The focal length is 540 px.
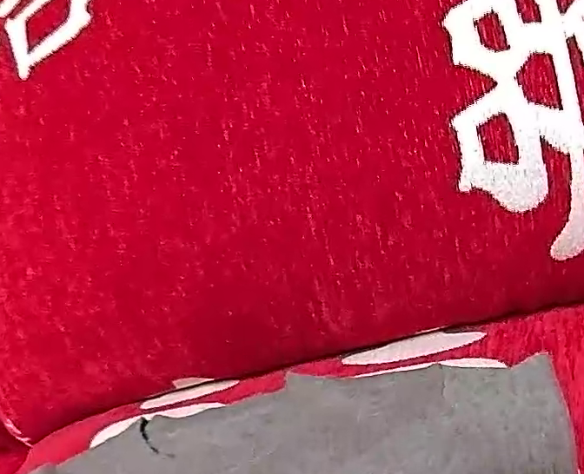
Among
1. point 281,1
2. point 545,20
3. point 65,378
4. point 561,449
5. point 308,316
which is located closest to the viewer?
point 561,449

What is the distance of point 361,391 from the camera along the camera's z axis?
0.31 m

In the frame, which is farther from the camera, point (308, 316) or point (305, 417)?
point (308, 316)

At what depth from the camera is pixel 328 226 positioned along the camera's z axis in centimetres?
32.4

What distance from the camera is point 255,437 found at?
31.4 cm

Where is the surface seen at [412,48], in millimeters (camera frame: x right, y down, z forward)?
(65, -113, 293)

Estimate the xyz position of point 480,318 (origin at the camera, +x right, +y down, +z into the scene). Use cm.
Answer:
(12.9, 5.2, 34.8)

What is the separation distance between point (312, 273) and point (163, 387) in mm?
177

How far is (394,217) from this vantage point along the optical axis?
0.31m

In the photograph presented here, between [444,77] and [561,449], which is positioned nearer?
[561,449]

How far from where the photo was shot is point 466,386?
0.905ft

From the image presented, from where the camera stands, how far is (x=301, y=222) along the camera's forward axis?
1.073 ft

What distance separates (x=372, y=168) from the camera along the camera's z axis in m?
0.31

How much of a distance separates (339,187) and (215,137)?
0.08 metres

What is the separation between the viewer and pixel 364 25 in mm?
299

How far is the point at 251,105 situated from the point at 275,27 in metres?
0.05

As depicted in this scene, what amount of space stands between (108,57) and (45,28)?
75 mm

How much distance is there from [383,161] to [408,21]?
87 mm

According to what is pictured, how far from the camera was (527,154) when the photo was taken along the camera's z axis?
11.09 inches

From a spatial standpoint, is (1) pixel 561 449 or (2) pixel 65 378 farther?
(2) pixel 65 378

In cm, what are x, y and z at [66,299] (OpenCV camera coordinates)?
(-17.6, 4.0, 39.1)

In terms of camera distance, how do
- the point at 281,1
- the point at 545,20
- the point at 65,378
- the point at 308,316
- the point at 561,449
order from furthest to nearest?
the point at 65,378
the point at 308,316
the point at 281,1
the point at 545,20
the point at 561,449

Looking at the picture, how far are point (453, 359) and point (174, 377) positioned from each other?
8.67 inches
